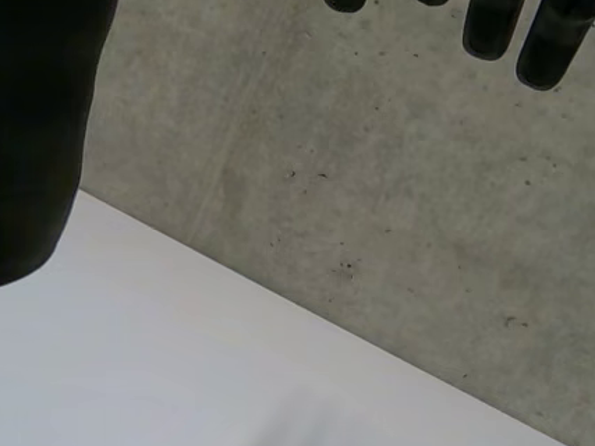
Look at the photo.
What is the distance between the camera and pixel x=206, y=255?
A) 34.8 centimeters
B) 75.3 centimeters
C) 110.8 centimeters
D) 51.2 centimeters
B
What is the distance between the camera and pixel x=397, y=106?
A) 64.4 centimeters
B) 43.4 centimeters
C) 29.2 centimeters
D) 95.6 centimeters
A
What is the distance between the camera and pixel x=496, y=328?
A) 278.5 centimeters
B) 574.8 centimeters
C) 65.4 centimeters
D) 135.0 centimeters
C
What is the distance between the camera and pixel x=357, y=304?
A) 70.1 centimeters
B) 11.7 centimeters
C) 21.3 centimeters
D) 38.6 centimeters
A
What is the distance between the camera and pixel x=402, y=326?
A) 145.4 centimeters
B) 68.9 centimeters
B
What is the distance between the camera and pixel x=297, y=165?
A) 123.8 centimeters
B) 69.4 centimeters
B
